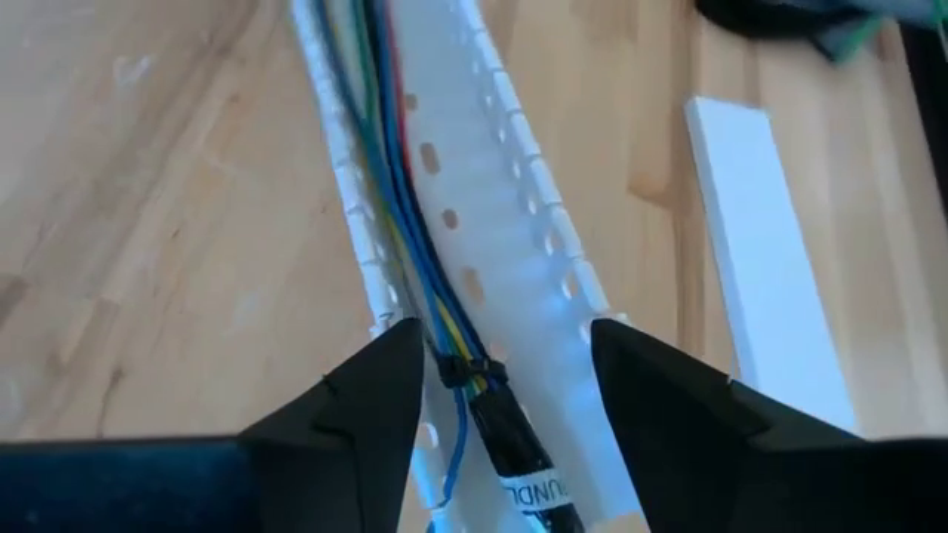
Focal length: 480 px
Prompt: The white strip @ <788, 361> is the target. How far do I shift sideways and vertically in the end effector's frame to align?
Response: Right: 5.3 in, down: 2.4 in.

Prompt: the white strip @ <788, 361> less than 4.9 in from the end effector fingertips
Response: No.

